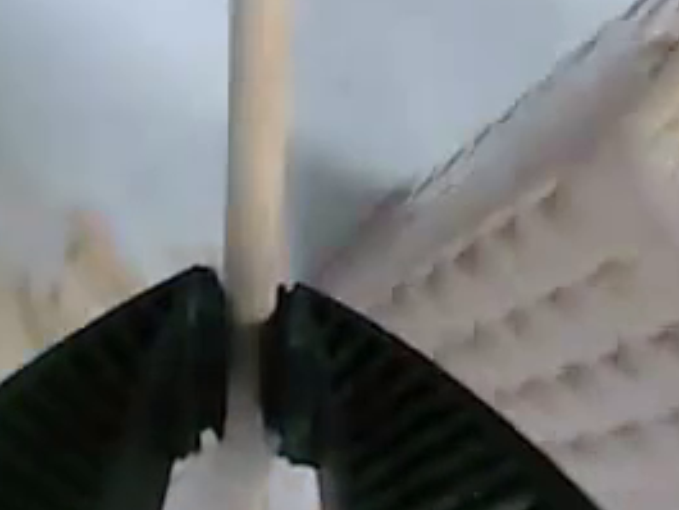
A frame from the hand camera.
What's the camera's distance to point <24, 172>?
30.2 centimetres

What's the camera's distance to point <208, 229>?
31.9 centimetres

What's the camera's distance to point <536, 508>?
10.0 centimetres

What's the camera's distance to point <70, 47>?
31.5 centimetres

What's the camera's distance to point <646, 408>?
23.6 centimetres

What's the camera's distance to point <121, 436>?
10.8 centimetres

